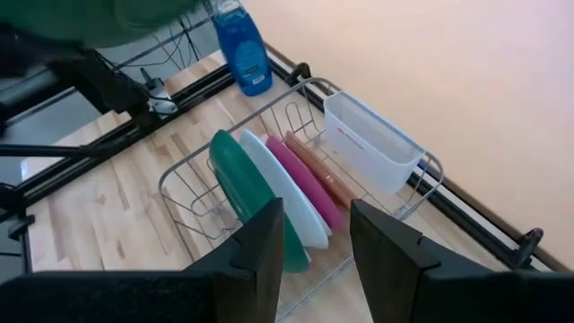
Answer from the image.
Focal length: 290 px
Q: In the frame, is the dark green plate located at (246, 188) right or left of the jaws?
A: left
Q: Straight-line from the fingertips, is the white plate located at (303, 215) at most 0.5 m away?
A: yes
